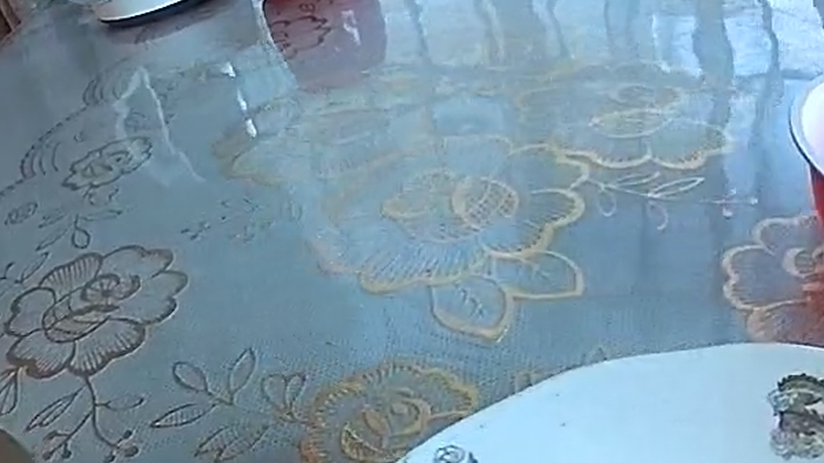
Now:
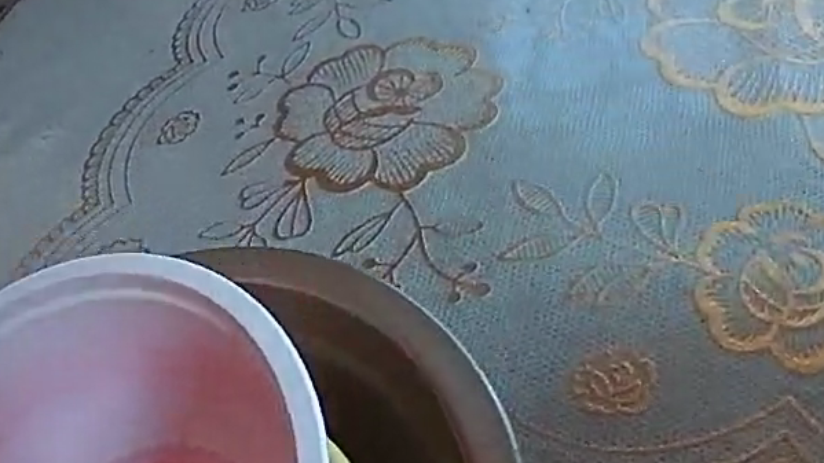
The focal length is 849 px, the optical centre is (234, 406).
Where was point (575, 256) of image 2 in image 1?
[210, 420]
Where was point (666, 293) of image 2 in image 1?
[277, 445]
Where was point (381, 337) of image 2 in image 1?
out of view
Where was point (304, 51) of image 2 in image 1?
[42, 259]
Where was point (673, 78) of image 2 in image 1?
[326, 268]
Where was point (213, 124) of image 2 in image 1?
out of view
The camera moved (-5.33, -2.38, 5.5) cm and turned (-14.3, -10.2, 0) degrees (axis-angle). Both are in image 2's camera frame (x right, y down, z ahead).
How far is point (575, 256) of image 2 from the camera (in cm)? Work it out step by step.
In image 1: (210, 420)
Lens distortion: too large to triangulate
Depth ≈ 22.2 cm
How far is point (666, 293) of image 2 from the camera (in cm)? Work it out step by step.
In image 1: (277, 445)
Lens distortion: too large to triangulate
Depth ≈ 20.2 cm
